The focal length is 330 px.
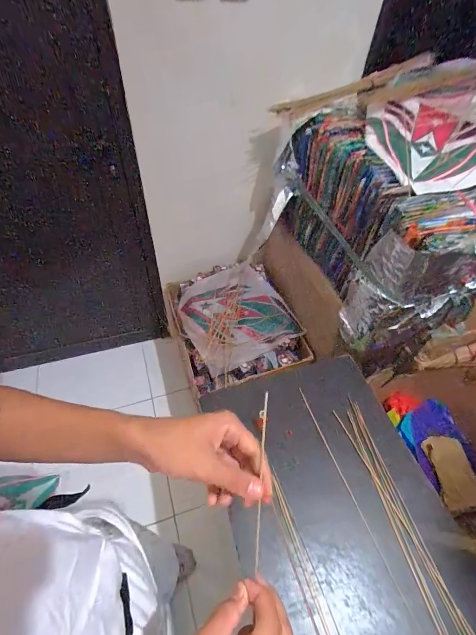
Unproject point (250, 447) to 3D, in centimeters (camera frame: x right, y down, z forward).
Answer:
(1.3, 13.5, 34.0)

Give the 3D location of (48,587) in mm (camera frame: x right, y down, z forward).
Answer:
(-146, 208, 254)

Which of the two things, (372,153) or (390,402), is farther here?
(390,402)

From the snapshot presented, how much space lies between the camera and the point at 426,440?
4.052 ft

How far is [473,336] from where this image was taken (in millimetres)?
1214

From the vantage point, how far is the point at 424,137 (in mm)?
824

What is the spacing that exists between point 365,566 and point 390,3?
1.313 meters

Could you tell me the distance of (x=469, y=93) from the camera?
33.79 inches

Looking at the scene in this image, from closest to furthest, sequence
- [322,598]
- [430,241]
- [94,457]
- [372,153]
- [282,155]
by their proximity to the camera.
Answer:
1. [94,457]
2. [322,598]
3. [430,241]
4. [372,153]
5. [282,155]

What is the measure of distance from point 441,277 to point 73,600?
82.1 centimetres

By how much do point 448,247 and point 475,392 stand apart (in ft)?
2.949

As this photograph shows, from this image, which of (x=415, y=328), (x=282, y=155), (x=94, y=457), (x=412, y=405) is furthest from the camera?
(x=412, y=405)

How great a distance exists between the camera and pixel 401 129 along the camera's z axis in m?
0.820

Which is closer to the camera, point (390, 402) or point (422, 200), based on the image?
point (422, 200)

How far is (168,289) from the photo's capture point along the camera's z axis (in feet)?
4.660

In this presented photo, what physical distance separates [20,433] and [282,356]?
0.940 m

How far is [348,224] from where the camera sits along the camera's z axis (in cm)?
91.2

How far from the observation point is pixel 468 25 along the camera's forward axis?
3.399ft

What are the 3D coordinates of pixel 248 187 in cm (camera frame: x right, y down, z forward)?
(3.9, -49.8, 125.6)

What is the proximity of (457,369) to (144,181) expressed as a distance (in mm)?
1306

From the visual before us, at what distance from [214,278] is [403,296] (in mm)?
786

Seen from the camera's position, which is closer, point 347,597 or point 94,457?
point 94,457

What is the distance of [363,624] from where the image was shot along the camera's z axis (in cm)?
51.8
